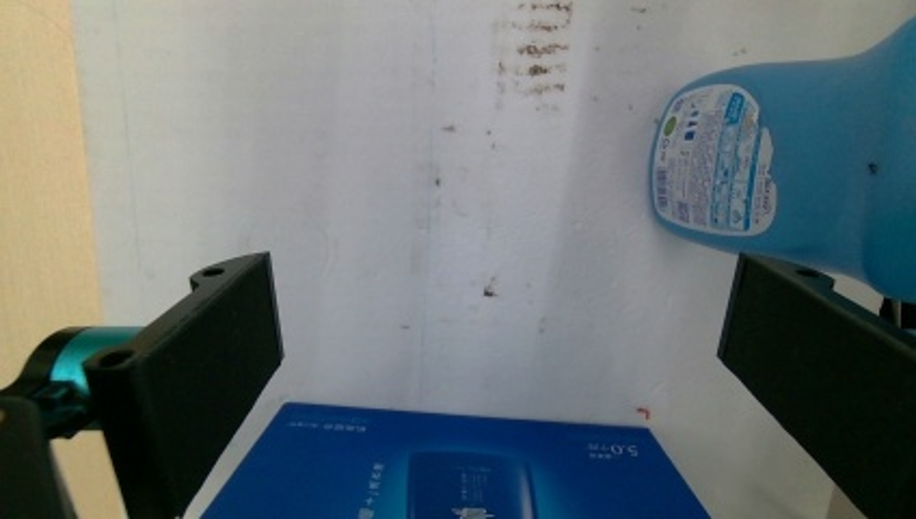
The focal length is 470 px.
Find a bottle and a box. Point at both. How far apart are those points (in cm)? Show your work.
Bottle: pixel (800, 171), depth ≈ 16.1 cm
Box: pixel (452, 463), depth ≈ 25.9 cm
Difference in the image plane ≈ 18.8 cm
Depth difference = 25.9 - 16.1 = 9.8 cm
Distance = sqrt(difference in the image plane^2 + depth difference^2) = sqrt(18.8^2 + 9.8^2) = 21.2 cm
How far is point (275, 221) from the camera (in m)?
0.29
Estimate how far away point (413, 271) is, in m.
0.29
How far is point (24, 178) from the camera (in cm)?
29.9
